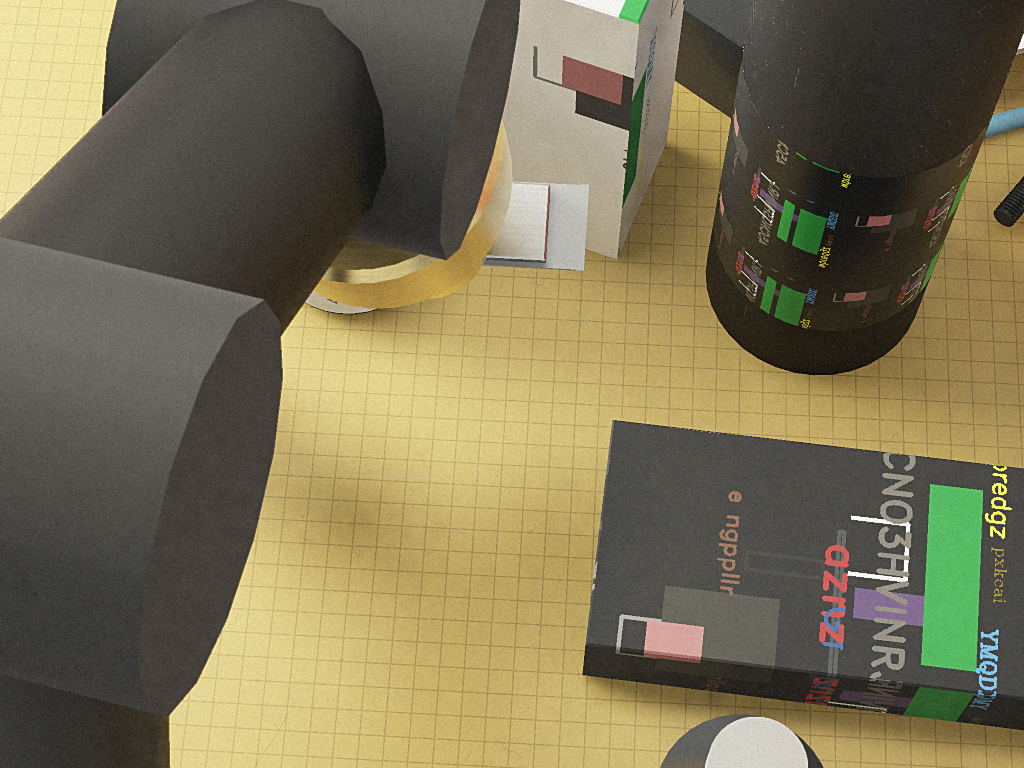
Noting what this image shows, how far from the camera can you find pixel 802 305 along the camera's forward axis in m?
0.795

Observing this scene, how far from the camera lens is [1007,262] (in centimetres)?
86.7

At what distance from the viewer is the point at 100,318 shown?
0.325 meters

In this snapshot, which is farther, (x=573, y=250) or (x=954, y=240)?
(x=954, y=240)

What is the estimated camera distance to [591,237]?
858 millimetres

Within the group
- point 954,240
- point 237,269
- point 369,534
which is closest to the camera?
point 237,269

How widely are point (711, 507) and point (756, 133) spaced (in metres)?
0.143

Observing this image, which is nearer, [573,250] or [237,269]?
[237,269]

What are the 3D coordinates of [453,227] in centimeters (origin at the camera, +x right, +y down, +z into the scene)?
(-1.3, -3.5, 47.0)

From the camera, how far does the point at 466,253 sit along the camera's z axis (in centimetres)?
56.1

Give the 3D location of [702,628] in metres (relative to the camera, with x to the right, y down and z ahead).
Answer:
(0.069, 0.088, 0.762)

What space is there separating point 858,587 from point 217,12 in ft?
1.332

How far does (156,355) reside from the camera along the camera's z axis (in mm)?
320

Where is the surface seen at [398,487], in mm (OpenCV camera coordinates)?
(-44, 40, 825)

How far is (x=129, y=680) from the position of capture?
0.324 m

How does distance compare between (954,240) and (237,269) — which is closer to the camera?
(237,269)

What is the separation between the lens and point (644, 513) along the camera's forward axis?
30.72 inches

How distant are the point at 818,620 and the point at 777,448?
6.8 cm

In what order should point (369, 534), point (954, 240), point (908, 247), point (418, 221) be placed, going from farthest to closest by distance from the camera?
point (954, 240) > point (369, 534) > point (908, 247) > point (418, 221)

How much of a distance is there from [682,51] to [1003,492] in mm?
232

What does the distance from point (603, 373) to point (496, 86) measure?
1.215 feet

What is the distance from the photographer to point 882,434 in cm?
83.5

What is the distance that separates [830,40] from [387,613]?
0.942 ft
